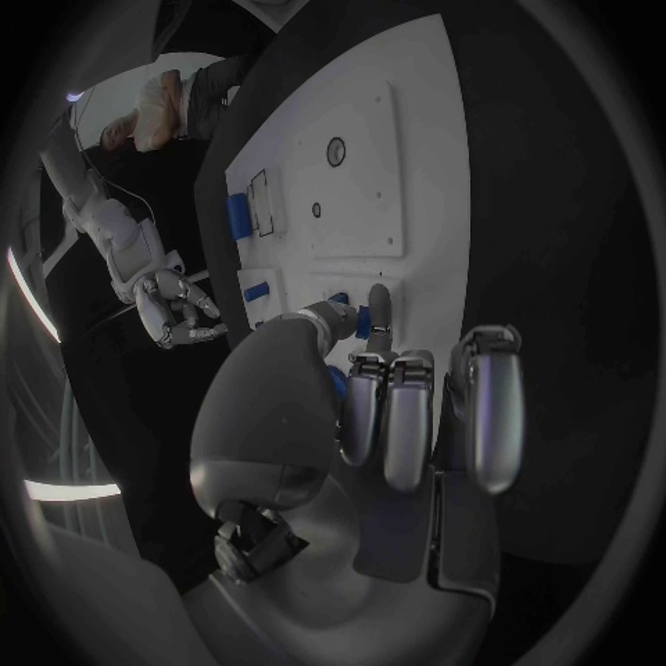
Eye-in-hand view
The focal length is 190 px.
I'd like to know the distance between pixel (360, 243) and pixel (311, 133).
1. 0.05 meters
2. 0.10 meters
2
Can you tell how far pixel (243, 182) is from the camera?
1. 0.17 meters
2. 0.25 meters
2
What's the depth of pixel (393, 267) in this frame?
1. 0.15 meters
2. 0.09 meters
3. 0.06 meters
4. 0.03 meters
1
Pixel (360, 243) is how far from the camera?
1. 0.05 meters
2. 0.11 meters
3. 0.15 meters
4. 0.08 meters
3
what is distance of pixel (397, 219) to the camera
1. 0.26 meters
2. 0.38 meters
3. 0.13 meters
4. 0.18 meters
3
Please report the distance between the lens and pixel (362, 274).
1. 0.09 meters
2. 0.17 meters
2
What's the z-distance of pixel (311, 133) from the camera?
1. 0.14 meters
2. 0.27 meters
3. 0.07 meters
1
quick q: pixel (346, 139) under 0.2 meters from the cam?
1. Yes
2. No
1
